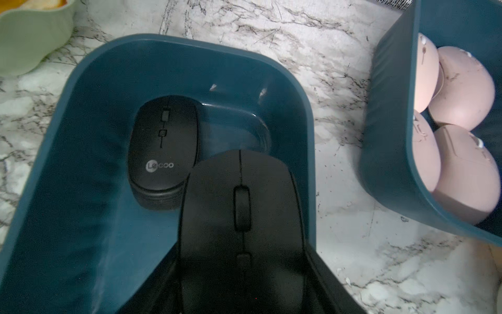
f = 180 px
| the smooth black oval mouse at (163, 156) breadth | 0.05 m |
| length estimate for the smooth black oval mouse at (163, 156) | 0.08 m |
| distance from the smooth black oval mouse at (163, 156) to the dark blue bin at (86, 244) | 0.08 m |
| depth reading for the smooth black oval mouse at (163, 156) | 0.13 m |
